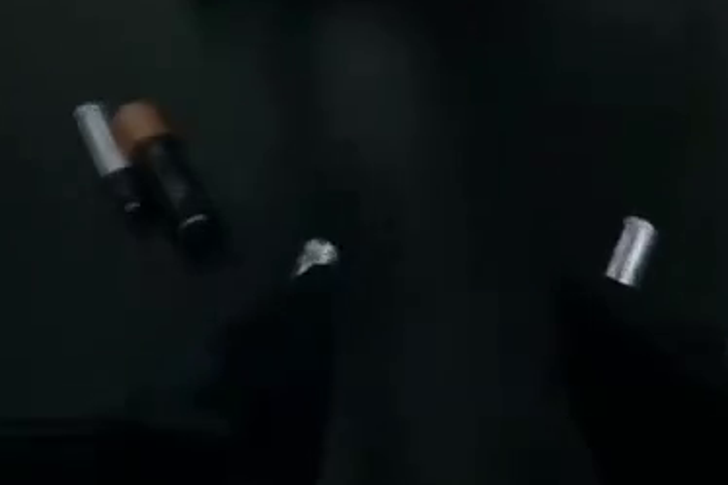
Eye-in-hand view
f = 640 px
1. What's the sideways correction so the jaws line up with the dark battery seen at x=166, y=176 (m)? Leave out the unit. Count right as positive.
-0.070
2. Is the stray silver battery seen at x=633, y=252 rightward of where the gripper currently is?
Yes.
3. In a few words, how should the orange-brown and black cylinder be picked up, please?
Gently grip it around its sides.
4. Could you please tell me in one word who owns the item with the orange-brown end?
Unknown
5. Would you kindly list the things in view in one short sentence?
There is a silver and black cylinder, a copper-brown and black cylinder, and two silvery tips on dark shapes against a dark background.
